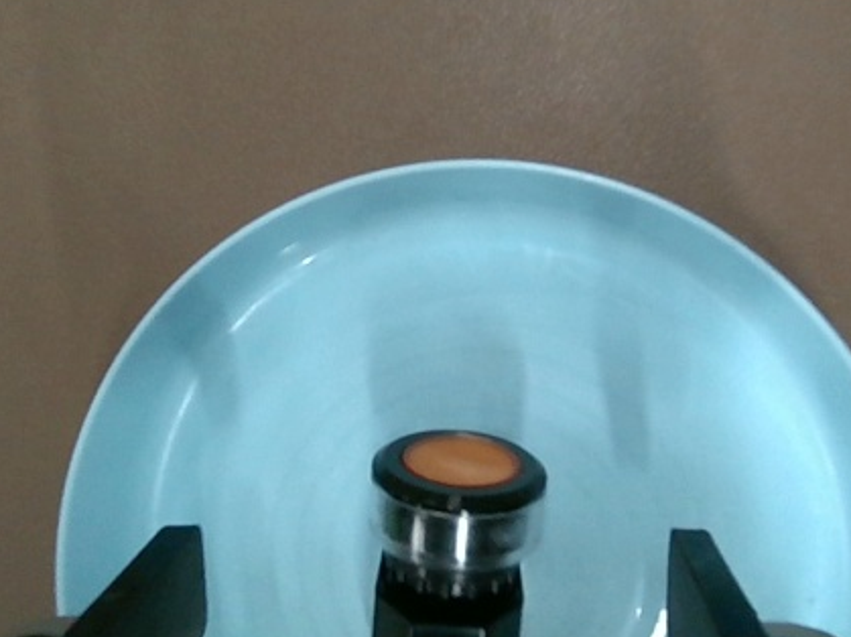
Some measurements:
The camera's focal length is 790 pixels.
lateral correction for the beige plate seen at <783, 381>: beige plate not visible
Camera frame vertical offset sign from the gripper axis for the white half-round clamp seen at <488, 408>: not found
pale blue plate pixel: <340, 307>
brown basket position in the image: brown basket not found
